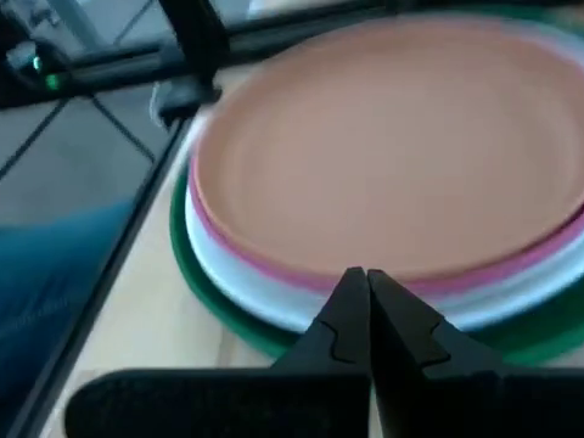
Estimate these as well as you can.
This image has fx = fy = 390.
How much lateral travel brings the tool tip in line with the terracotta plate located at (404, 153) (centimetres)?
right by 2.6cm
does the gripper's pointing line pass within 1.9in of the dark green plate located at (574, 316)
no
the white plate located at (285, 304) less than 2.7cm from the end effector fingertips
no
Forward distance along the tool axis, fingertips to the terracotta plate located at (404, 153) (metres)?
0.108m
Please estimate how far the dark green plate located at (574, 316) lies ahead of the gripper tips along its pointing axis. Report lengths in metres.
0.020m
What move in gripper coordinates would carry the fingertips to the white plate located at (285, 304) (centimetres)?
left by 3.0cm, down by 3.0cm, forward by 3.9cm
